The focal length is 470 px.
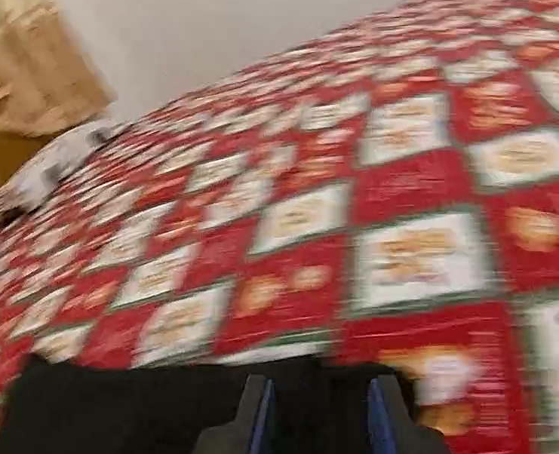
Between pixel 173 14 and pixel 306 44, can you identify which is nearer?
pixel 306 44

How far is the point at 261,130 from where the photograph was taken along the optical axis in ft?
2.44

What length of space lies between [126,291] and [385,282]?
0.981 ft

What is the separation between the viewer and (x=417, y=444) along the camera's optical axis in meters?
0.08

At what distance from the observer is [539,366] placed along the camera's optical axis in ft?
0.60

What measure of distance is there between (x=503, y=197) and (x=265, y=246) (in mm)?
196

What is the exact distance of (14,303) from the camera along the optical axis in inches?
24.27

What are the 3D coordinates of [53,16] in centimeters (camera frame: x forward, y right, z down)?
(182.0, -105.4, -99.0)

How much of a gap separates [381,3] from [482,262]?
219.3 centimetres

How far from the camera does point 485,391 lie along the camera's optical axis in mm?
189

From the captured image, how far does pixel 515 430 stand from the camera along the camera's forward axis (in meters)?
0.17

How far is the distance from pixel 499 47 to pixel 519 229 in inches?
16.87

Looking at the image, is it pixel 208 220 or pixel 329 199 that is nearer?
pixel 329 199

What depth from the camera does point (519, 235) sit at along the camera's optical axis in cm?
25.6

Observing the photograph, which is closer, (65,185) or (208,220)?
(208,220)

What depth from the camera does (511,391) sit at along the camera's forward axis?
18.1cm

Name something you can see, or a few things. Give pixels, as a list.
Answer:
- pants (130, 428)

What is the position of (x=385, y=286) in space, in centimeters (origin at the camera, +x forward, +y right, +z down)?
(27.3, 6.3, 3.5)
